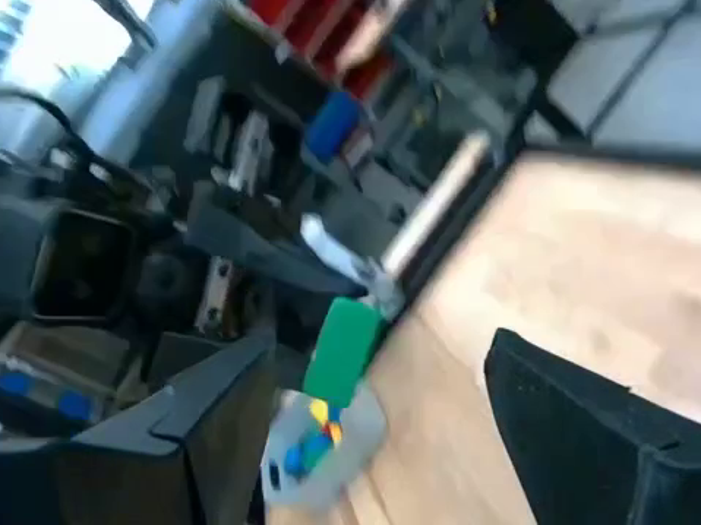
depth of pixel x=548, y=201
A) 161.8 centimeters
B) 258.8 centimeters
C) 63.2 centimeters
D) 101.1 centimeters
C
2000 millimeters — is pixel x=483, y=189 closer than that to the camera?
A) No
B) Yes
B
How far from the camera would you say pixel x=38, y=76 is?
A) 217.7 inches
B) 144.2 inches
B
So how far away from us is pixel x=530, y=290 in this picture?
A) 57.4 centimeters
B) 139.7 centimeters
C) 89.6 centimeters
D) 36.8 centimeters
A
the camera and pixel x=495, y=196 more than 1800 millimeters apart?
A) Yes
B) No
B
